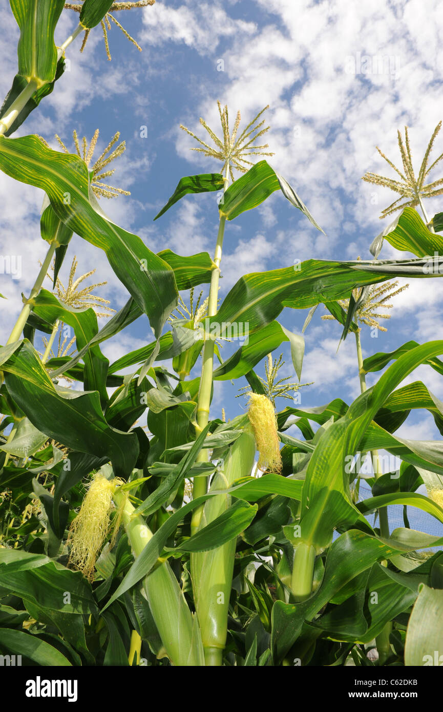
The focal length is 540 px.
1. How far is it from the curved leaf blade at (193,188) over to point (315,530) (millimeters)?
roughly 753 millimeters
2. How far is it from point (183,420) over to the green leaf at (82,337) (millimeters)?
roughly 308 millimeters
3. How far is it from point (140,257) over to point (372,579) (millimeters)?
roughly 573 millimeters
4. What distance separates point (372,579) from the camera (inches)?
It's about 29.0 inches away.
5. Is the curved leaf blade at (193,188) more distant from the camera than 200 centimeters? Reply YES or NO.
NO
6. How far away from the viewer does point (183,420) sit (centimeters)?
Approximately 85.8 centimeters.
